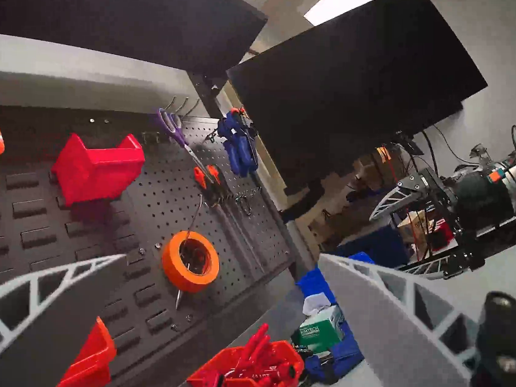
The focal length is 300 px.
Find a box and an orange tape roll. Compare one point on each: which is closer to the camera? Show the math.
Box: pixel (318, 332), depth ≈ 68.0 cm
Orange tape roll: pixel (190, 282), depth ≈ 53.7 cm
Compare the depths: 53.7 < 68.0
Answer: orange tape roll
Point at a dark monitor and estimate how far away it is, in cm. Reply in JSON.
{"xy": [383, 69], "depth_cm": 70.9}
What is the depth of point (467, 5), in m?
1.755
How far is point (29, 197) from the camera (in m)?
0.462
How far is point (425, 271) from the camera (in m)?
0.345
